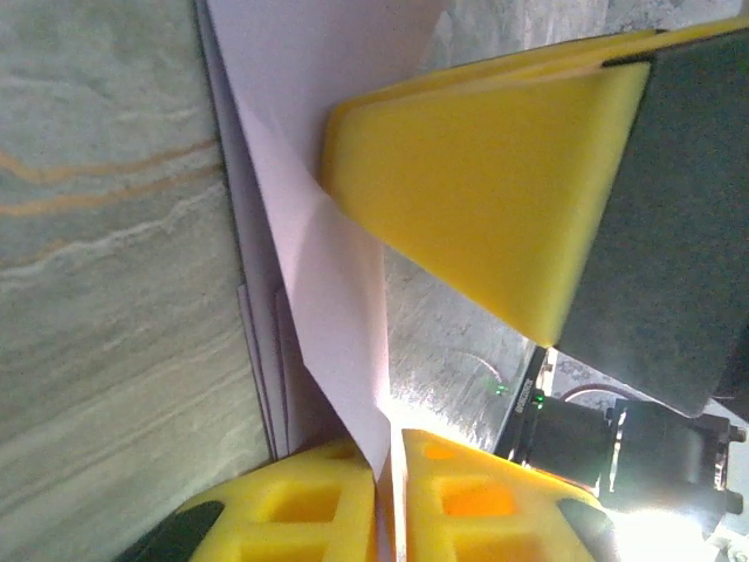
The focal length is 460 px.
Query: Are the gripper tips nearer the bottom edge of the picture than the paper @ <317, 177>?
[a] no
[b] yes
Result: b
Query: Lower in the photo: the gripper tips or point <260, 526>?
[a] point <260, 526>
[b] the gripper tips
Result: a
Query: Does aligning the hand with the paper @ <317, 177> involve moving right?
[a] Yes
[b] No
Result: b
